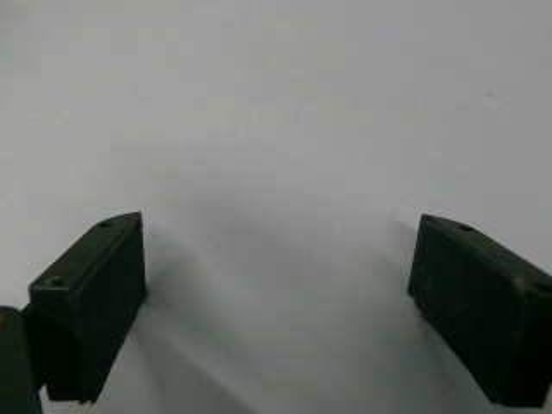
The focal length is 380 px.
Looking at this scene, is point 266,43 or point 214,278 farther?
point 266,43

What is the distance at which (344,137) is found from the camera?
130mm

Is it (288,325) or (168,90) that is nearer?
(288,325)

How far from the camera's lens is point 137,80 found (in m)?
0.139

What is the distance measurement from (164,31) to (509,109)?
0.443 feet

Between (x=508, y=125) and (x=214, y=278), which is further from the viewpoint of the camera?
(x=508, y=125)

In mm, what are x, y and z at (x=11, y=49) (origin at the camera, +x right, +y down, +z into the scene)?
(-110, -66, 145)

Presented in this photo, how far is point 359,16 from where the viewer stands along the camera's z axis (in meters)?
0.164

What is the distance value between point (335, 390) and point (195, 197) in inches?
2.53

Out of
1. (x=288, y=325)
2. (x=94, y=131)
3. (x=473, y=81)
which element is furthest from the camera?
(x=473, y=81)

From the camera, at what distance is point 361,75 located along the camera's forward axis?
14.5 centimetres

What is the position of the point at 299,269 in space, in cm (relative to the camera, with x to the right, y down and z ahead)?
(0.6, 1.6, 9.5)

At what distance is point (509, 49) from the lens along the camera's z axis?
0.516 feet

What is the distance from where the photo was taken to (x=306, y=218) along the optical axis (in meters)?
0.103

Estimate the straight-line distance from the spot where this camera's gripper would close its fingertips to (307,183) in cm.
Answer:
2.0

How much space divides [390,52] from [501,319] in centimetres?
11.7

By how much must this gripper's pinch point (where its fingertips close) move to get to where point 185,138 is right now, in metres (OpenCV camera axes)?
(-0.028, -0.031, 0.009)

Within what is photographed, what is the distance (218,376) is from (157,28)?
0.448ft

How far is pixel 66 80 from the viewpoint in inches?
5.40

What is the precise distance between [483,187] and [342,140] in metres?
0.046

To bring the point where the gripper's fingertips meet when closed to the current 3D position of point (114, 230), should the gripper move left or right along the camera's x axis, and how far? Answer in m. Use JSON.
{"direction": "left", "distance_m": 0.033}

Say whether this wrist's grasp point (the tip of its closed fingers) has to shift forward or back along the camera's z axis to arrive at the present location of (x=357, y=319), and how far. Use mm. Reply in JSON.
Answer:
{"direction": "back", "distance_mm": 22}

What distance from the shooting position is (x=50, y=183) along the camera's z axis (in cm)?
11.5

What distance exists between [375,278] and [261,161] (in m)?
0.052

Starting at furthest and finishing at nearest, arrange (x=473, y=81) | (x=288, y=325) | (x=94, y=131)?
(x=473, y=81) → (x=94, y=131) → (x=288, y=325)

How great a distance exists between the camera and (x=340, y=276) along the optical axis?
95 millimetres

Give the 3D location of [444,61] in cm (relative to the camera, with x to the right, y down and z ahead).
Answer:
(6.5, -5.7, 15.2)
